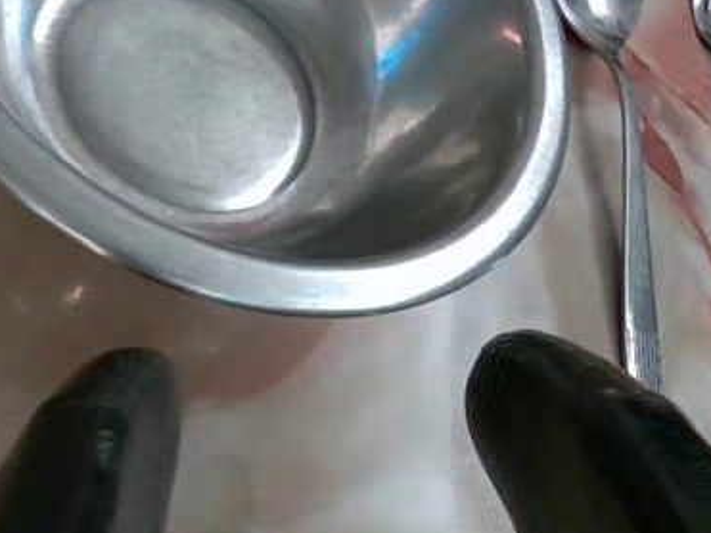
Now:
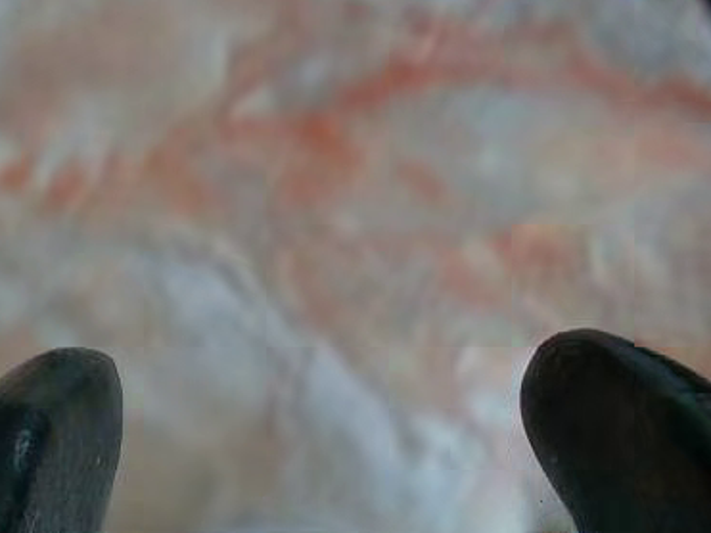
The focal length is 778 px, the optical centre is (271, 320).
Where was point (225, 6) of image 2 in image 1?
out of view
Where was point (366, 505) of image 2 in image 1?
out of view
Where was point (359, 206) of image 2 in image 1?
out of view
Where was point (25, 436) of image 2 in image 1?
on the gripper
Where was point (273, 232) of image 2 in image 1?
out of view
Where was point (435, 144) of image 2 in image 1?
out of view
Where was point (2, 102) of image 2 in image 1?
out of view
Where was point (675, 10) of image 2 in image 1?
out of view
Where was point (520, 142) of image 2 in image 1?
out of view
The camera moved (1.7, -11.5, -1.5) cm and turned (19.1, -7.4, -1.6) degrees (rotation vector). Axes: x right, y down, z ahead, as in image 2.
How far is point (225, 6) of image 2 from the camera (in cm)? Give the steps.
Match in image 1: out of view, so can't triangulate
Depth by eye ≈ 39.3 cm
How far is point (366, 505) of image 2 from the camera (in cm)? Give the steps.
Match in image 1: out of view, so can't triangulate
Depth by eye ≈ 25.2 cm
